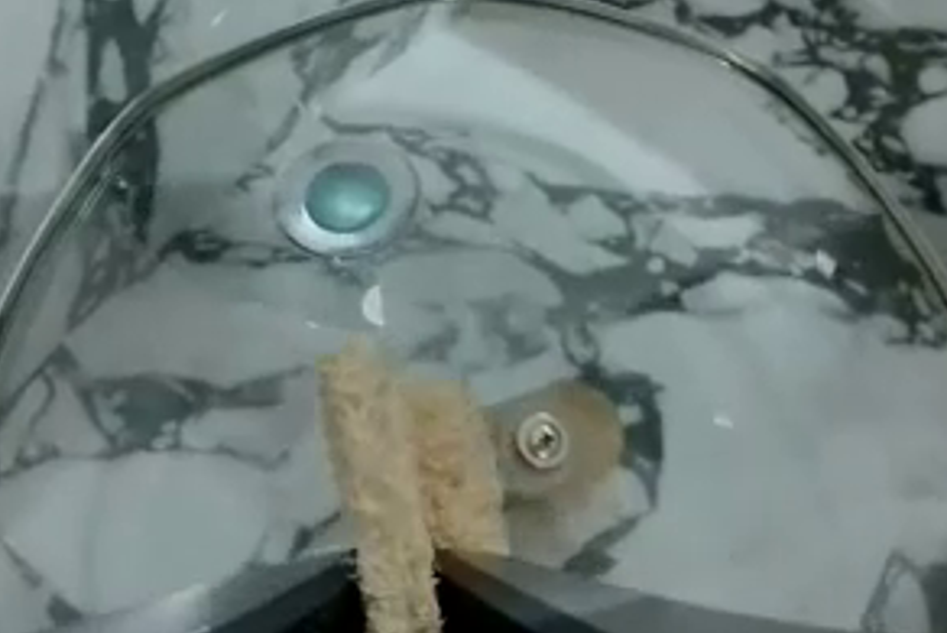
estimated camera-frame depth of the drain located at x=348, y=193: 20.0 centimeters
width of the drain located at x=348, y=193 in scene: 5.9 centimeters
